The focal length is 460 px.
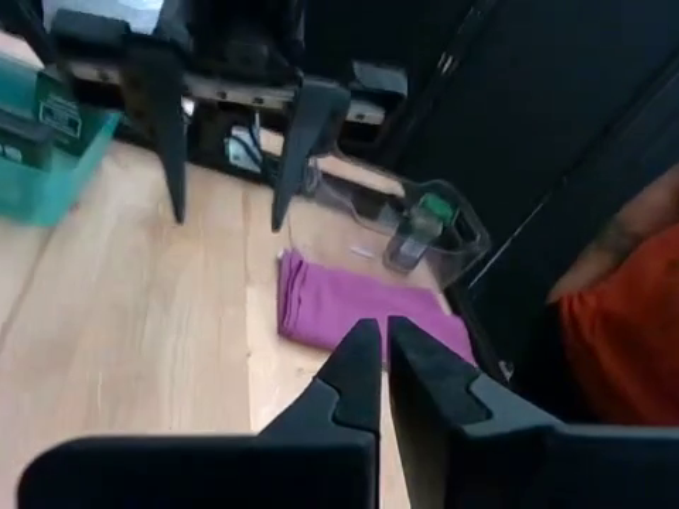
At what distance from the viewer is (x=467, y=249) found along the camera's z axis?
60.8 cm

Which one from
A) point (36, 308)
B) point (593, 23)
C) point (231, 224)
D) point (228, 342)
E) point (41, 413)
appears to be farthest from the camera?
point (593, 23)

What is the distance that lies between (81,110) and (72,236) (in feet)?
0.496

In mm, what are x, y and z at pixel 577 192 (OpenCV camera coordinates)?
(766, -198, 1483)

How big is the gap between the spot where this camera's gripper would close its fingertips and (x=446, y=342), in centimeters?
46.4

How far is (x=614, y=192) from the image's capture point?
1490 mm

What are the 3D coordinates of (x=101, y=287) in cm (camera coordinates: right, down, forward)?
(-21.0, 2.9, 39.7)

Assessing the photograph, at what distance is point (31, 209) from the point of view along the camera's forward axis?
40.1 cm

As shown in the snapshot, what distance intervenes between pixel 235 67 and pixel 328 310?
31.2 cm

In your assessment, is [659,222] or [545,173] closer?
[659,222]

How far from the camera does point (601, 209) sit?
5.023 ft

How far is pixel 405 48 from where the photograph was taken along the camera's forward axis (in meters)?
1.232

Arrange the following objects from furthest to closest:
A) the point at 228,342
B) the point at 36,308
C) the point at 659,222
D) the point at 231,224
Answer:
the point at 659,222 → the point at 231,224 → the point at 228,342 → the point at 36,308

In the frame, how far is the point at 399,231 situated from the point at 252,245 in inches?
8.26

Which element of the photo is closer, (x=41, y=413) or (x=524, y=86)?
(x=41, y=413)

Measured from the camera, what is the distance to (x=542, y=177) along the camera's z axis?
1440 mm

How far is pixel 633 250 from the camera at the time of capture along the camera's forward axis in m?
0.685

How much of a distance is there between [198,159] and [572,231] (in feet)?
4.560

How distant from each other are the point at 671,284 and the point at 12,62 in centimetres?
79.1

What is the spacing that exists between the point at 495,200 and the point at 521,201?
8.5 cm

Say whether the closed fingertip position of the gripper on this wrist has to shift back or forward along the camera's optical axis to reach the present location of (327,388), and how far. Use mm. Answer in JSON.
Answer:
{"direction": "back", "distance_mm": 40}

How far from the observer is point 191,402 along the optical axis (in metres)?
0.361

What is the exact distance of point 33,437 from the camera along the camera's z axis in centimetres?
28.9

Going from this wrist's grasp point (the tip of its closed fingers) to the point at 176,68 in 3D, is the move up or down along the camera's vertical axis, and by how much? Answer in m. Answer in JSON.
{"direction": "up", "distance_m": 0.107}

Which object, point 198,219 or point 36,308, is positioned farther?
point 198,219

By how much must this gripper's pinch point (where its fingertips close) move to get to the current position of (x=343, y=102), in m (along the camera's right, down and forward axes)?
(-0.007, -0.098, 0.128)

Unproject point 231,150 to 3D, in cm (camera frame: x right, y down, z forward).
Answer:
(-15.3, -14.6, 64.2)
